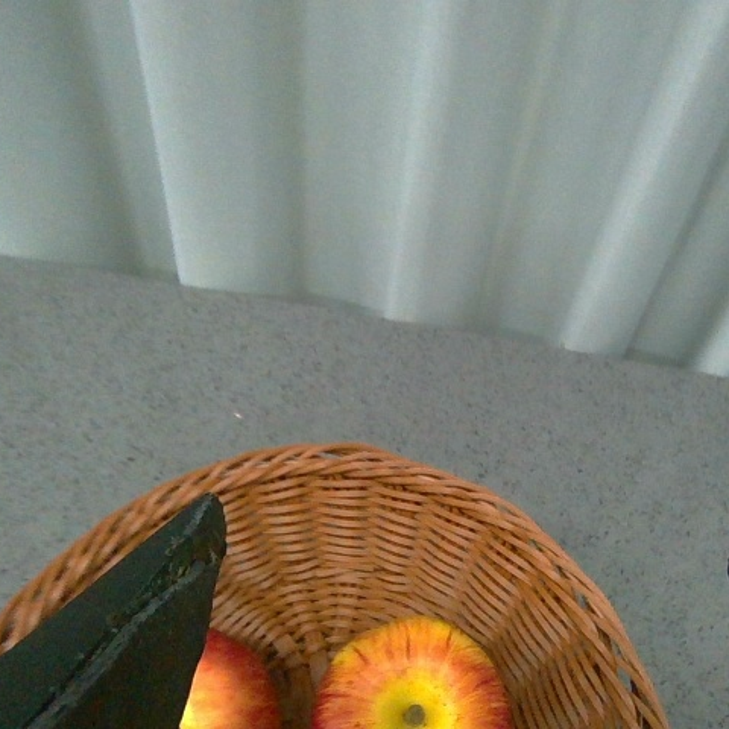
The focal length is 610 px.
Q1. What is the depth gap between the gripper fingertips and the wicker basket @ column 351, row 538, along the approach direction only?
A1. 0.128 meters

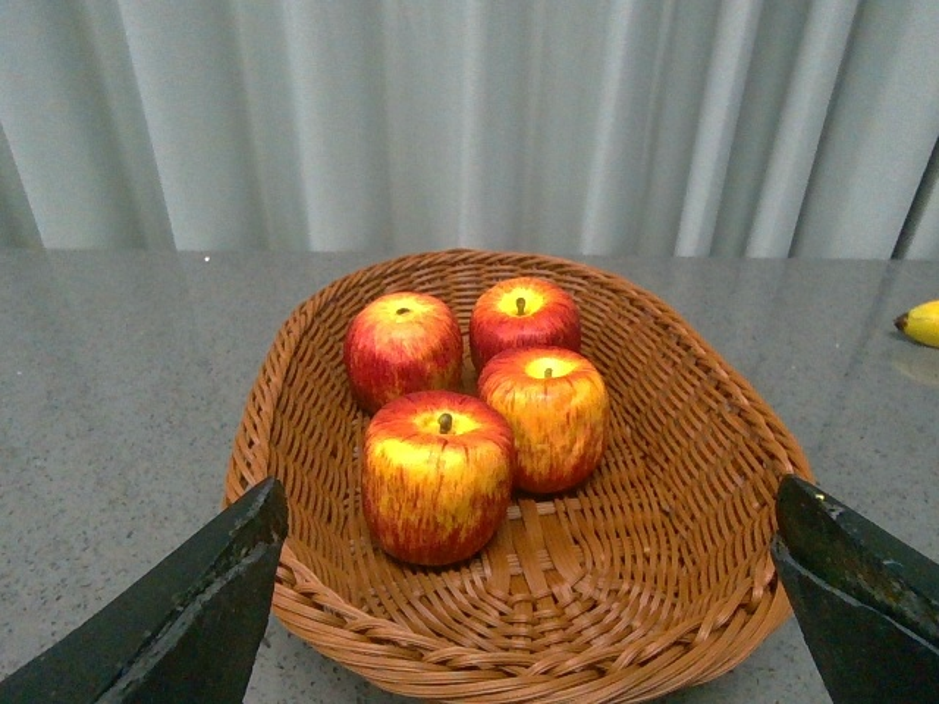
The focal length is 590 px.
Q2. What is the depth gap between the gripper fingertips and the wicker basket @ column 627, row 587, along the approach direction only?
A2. 0.088 meters

